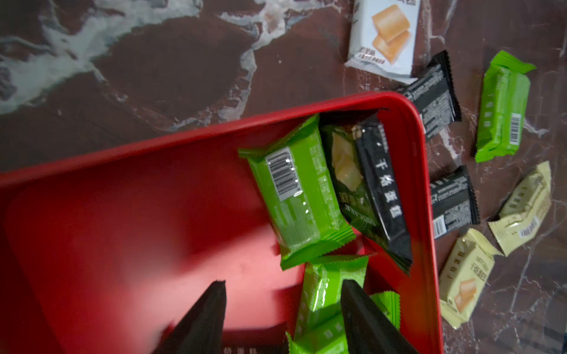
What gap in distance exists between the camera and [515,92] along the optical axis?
17.8 cm

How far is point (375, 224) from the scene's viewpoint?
0.10 metres

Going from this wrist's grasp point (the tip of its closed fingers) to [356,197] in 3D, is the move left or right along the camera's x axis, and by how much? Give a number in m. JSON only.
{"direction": "right", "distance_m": 0.042}

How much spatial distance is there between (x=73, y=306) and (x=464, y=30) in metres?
0.32

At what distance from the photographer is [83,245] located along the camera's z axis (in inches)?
3.88

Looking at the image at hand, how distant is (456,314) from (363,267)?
5.16 inches

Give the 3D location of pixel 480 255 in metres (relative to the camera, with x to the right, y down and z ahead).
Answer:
(0.188, 0.071, 0.188)

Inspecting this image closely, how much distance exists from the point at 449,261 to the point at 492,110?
0.444 ft

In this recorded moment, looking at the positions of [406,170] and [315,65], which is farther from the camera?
[315,65]

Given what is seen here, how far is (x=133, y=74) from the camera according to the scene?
0.328 ft

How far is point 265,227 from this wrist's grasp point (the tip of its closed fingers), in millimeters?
40

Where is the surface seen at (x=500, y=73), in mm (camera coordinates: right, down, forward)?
(189, -83, 172)

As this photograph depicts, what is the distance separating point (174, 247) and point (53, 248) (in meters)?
0.05

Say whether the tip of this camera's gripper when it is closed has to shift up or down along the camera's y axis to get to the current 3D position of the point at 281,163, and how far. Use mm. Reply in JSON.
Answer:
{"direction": "up", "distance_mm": 57}

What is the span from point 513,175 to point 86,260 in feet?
1.22

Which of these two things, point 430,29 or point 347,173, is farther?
point 430,29

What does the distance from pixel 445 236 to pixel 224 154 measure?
8.53 inches

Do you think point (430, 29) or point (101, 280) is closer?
point (101, 280)

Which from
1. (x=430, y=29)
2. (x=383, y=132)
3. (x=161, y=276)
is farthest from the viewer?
(x=430, y=29)

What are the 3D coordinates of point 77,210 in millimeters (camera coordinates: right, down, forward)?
(-100, 16, 96)

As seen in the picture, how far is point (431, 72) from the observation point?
0.15m

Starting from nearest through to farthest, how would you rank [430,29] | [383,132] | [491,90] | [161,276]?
[383,132], [161,276], [430,29], [491,90]

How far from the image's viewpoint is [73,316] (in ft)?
0.33

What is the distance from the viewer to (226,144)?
11.6 cm

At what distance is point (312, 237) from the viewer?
0.403 feet

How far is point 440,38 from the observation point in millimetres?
162

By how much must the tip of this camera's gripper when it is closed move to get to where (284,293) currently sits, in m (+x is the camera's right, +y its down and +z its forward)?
(0.001, 0.026, 0.043)
